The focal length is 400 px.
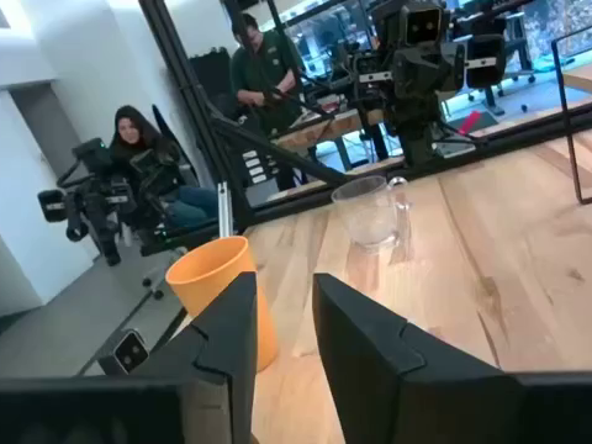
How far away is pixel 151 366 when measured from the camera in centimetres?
5.8

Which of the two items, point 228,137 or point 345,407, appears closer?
point 345,407

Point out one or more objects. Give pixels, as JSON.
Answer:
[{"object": "small clear cup", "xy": [369, 212]}]

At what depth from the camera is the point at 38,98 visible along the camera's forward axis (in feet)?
12.109

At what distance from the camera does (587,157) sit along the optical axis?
0.578m

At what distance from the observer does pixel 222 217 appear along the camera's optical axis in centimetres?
78.3

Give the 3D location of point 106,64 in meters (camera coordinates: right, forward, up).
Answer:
(-1.780, 3.607, 1.481)

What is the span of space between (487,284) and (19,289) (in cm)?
380.6

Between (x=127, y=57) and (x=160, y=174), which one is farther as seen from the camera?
(x=127, y=57)

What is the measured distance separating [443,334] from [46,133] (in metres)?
4.321

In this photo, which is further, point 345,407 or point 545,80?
point 545,80

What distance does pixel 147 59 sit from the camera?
3.793m

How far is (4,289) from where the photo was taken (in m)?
3.184

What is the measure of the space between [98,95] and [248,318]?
427.8 centimetres

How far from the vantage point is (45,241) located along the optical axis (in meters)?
3.382

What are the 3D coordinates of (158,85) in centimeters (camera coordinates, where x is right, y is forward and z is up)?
(-137.2, 388.2, 135.9)

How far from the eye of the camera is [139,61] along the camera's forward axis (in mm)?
3687

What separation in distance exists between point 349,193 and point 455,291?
233 millimetres
